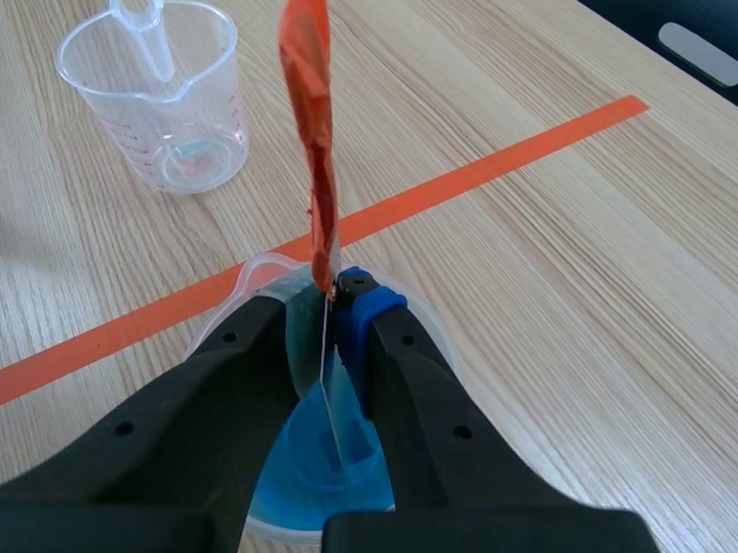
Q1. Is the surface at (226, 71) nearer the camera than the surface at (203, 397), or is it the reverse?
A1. The surface at (203, 397).

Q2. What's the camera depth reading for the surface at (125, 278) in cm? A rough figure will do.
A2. 27cm.

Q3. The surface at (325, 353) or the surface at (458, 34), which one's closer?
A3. The surface at (325, 353).

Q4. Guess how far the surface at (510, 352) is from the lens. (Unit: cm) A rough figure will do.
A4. 25cm.

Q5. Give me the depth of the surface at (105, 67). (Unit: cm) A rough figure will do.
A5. 27cm.

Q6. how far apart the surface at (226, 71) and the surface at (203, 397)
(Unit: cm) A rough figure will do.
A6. 22cm.

